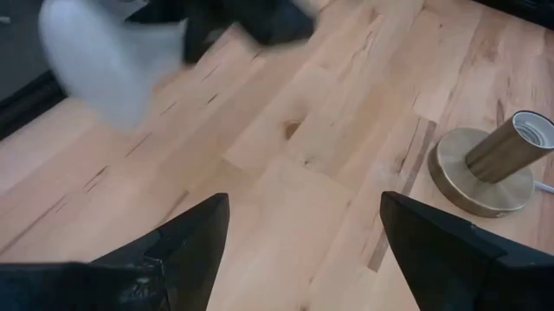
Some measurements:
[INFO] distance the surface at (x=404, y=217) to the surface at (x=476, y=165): 24.2 cm.
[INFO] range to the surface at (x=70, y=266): 3.8 cm.
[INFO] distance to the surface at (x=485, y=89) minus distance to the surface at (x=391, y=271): 13.0 cm.
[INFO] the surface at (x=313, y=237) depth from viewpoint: 25.0 cm.
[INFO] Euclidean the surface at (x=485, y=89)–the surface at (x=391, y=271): 29.0 cm.
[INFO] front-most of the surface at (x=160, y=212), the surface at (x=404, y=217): The surface at (x=404, y=217).
